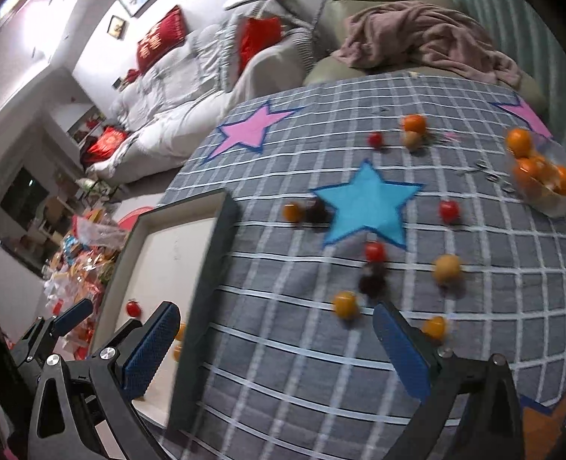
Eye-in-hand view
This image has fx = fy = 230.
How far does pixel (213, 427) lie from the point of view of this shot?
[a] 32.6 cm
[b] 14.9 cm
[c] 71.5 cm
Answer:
[b] 14.9 cm
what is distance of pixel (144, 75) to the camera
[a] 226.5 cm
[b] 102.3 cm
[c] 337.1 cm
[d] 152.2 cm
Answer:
[d] 152.2 cm
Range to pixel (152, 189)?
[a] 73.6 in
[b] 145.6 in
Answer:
[a] 73.6 in
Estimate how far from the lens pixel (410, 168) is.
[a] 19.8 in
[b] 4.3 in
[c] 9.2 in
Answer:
[c] 9.2 in
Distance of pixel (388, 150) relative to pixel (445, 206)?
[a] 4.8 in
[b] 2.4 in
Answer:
[a] 4.8 in
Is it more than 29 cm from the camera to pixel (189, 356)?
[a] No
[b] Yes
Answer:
[a] No
